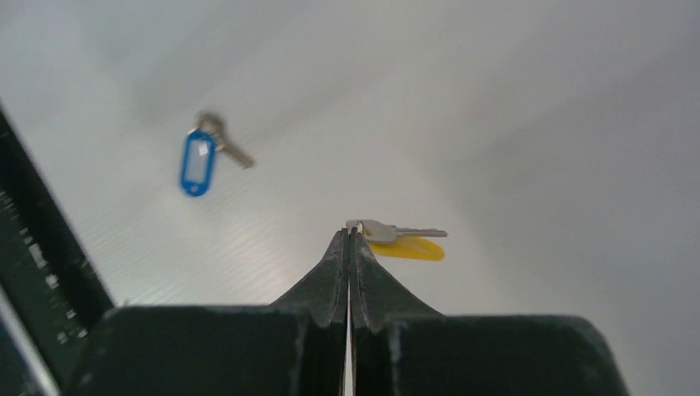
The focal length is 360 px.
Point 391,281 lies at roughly 9.2 cm from the camera.
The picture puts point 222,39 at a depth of 25.5 cm.
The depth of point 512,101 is 23.2 cm.
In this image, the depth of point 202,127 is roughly 25.8 cm.
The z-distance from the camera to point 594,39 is 22.4 cm.
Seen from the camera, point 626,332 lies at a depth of 23.0 cm.
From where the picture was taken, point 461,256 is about 24.1 cm away.
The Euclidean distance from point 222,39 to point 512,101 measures 20.6 cm.
